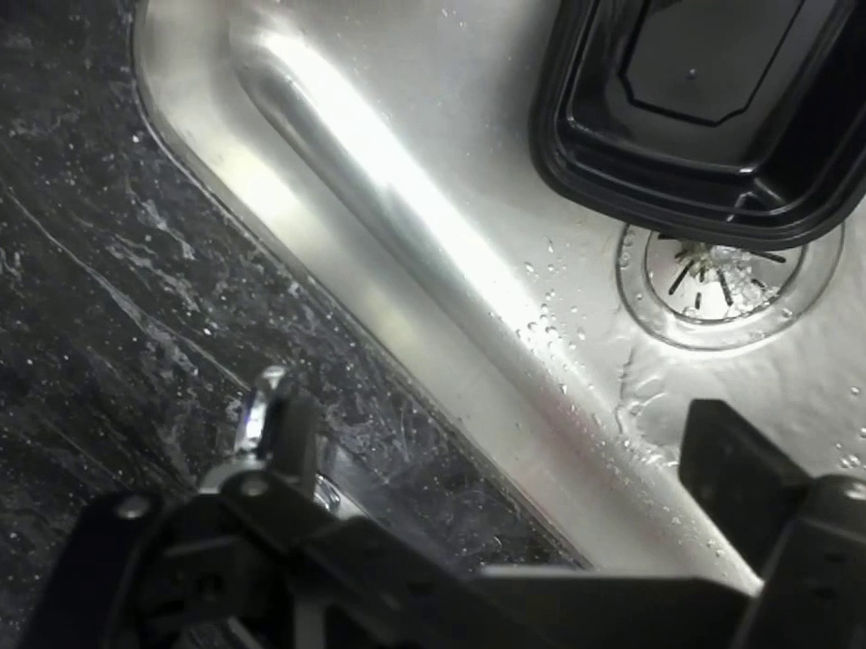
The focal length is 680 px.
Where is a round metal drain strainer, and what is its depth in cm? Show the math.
Location: (709, 295)
Edge pixels: (620, 288), (823, 288)
Span in the image = 823 − 620 = 203 px
True span ≈ 10.7 cm
Distance = focal length × true span / span in the image = 680 × 10.7 / 203 = 35.8 cm
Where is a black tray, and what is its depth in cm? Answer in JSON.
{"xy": [726, 110], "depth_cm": 32.5}
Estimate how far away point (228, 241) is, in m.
0.230
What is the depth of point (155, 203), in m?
0.227
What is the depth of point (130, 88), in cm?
21.1
